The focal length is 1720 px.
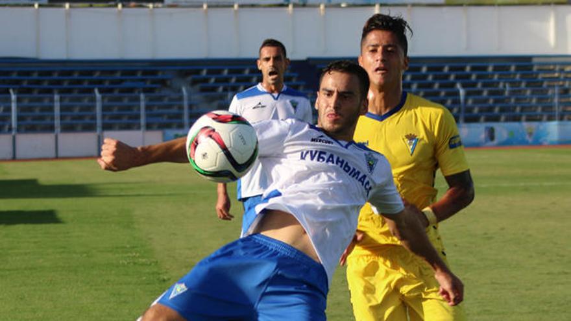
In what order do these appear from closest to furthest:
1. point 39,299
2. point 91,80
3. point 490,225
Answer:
point 39,299 < point 490,225 < point 91,80

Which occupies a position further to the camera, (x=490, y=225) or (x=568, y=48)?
(x=568, y=48)

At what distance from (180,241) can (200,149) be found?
572 inches

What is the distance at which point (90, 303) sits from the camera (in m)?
15.5

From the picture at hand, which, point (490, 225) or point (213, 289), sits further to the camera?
point (490, 225)

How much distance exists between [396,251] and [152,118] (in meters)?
56.9

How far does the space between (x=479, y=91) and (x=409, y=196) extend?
64.6 m

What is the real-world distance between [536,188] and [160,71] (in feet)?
122

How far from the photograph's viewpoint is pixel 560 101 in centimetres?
7247

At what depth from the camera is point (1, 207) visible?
2986cm

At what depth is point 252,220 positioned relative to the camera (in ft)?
26.4

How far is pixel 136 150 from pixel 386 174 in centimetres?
146

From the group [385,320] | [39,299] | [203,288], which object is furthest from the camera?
[39,299]

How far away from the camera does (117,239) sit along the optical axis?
22.5m

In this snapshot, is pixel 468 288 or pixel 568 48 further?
pixel 568 48

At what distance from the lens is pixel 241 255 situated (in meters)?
7.45

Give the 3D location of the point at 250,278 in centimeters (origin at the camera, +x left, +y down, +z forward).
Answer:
(15, 51, 736)

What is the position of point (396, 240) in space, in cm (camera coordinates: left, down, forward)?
(-61, 44, 952)

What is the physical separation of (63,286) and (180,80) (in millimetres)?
53306

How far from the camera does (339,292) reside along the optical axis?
648 inches

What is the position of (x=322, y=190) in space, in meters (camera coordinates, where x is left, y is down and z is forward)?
(-0.17, 0.14, 7.88)

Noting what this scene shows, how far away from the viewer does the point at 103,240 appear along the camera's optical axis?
22361 millimetres

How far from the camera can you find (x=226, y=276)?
289 inches
